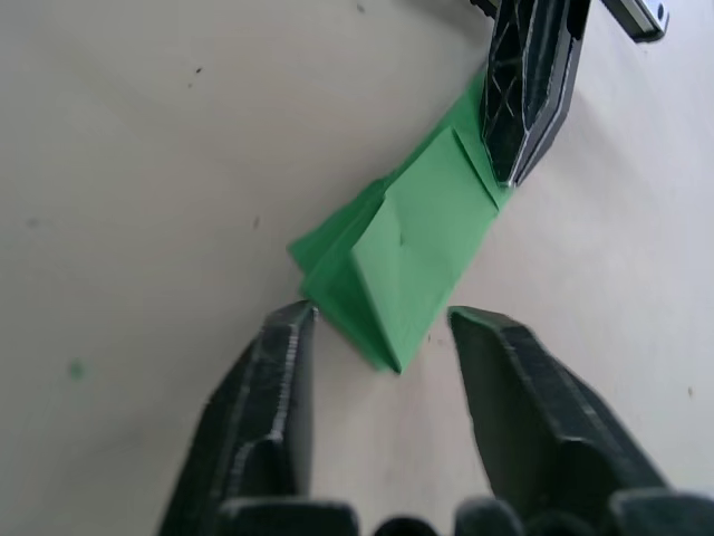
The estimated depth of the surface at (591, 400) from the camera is 65 millimeters.
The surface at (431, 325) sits 126 millimeters from the camera.
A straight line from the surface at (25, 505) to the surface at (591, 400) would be 98 millimeters long.
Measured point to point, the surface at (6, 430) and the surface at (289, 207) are 77 millimeters apart.
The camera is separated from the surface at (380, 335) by 116 millimeters.
